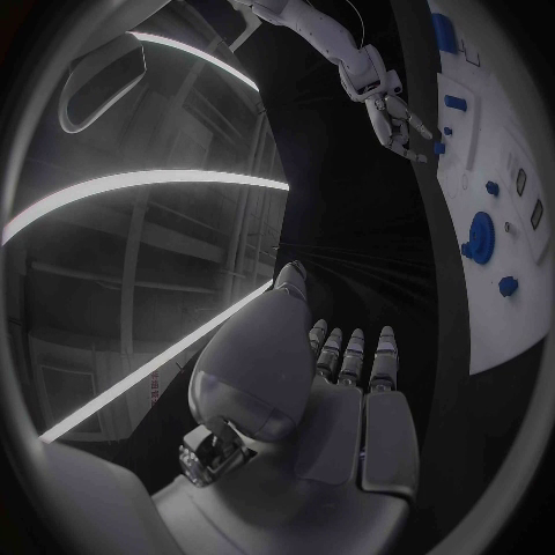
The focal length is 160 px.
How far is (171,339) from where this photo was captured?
6.934 ft

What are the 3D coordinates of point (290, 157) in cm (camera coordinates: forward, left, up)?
(145.1, -11.3, 100.0)

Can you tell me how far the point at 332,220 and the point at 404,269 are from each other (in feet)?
2.28

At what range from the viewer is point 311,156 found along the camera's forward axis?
49.81 inches

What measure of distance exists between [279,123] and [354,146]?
793 mm

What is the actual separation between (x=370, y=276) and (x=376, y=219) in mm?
381

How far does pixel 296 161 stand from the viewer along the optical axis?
1426 mm

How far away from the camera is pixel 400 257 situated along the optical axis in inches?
34.95

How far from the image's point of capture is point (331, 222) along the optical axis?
1.31m

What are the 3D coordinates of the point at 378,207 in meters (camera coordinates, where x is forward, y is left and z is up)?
(0.990, -0.739, 0.419)

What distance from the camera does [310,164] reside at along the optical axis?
1.32m

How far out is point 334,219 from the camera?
129.3cm

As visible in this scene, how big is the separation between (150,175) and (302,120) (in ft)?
4.56

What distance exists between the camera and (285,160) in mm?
1512

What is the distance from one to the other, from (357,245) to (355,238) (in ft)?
0.18

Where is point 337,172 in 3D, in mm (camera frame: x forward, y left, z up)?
(1167, -485, 712)

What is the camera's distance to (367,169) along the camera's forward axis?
95.6cm
